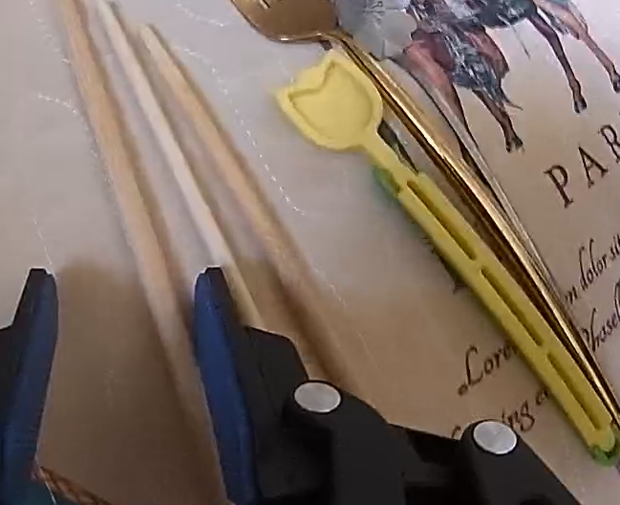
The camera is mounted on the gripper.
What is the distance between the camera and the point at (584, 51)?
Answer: approx. 19.2 cm
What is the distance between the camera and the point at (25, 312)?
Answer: approx. 9.7 cm
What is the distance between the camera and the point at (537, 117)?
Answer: approx. 17.5 cm
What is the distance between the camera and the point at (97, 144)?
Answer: approx. 13.3 cm
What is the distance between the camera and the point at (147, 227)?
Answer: approx. 13.1 cm
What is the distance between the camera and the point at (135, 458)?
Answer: approx. 11.5 cm
